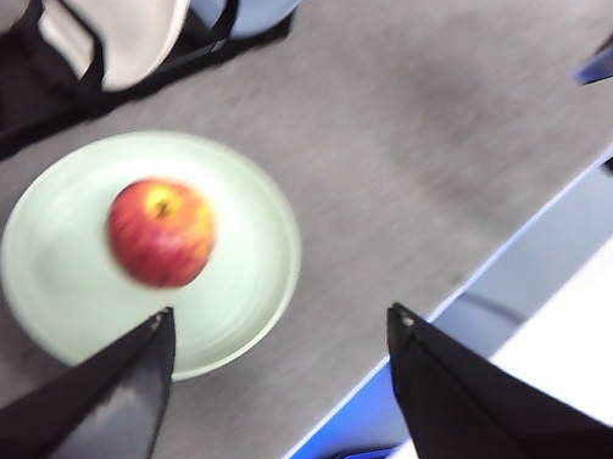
How wide must the gripper open to fit around the apple?
Maybe 2.8 inches.
How far is the apple near (161, 233) to the plate near (53, 284)?
~3.7 inches
